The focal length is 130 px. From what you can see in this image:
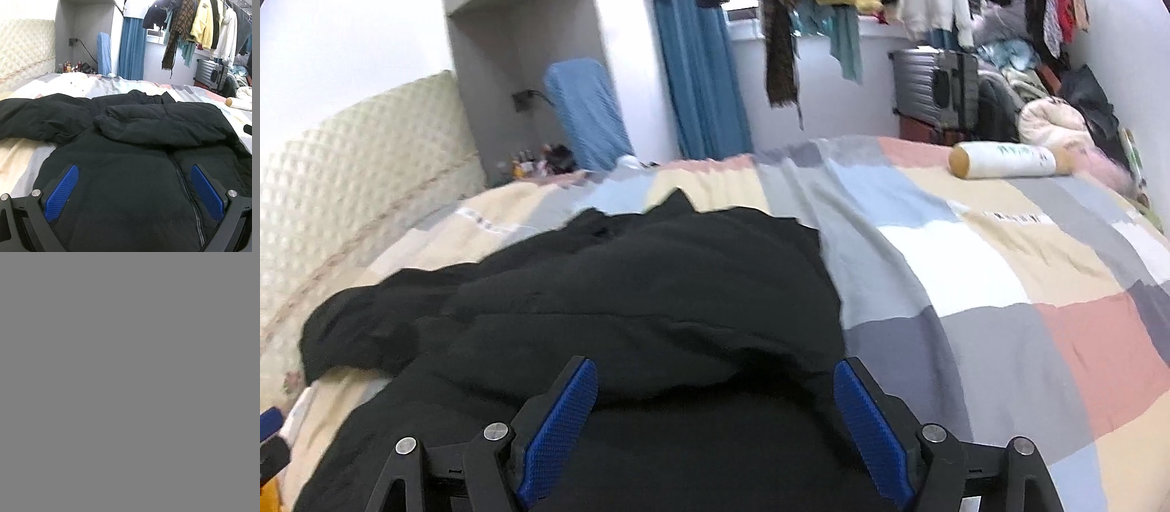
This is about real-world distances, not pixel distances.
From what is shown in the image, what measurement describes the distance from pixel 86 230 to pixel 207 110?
42.0 cm

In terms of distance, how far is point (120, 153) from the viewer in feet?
0.928

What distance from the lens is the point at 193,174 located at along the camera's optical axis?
9.9 centimetres

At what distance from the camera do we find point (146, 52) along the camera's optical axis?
6.319ft

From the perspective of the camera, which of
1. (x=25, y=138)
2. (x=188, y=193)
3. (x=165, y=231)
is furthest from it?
(x=25, y=138)

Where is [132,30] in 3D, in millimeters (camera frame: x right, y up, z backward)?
(79, 1451, -1646)

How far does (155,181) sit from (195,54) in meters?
2.401

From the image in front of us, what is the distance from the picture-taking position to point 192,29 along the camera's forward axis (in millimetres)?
902

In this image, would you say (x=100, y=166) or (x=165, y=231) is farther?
(x=100, y=166)

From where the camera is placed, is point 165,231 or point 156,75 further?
point 156,75

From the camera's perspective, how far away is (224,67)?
1.401 meters

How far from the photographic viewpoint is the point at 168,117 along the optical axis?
0.345 m

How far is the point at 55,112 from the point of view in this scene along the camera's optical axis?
0.330 m

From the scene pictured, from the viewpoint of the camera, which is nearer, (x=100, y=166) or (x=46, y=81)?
(x=100, y=166)

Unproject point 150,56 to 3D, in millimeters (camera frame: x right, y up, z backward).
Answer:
(388, 1148, -1953)

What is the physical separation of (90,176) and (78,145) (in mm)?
99

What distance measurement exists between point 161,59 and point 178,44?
470 mm

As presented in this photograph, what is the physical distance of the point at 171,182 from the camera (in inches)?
8.68

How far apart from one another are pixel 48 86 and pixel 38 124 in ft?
1.029

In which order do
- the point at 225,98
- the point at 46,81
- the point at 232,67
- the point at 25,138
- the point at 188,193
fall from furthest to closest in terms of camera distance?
the point at 232,67
the point at 225,98
the point at 46,81
the point at 25,138
the point at 188,193

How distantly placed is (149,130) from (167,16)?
1667 millimetres

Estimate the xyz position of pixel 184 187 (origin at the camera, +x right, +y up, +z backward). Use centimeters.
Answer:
(10.9, -11.7, -21.5)

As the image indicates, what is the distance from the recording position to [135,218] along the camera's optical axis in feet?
0.520
